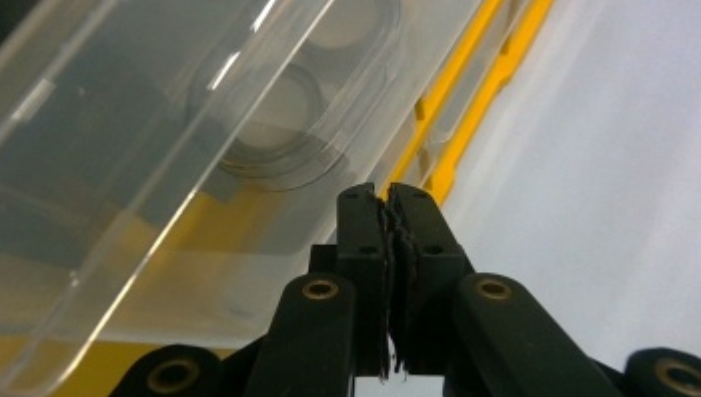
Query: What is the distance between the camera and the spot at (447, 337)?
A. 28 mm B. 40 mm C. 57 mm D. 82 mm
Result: D. 82 mm
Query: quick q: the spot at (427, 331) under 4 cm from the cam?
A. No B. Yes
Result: A. No
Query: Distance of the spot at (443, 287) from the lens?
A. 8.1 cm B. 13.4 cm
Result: A. 8.1 cm
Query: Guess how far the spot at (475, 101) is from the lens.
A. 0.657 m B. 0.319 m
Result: B. 0.319 m
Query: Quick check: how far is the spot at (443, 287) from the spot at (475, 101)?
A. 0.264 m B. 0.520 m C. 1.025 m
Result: A. 0.264 m
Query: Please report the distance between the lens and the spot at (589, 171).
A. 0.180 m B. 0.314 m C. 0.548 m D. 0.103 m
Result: B. 0.314 m
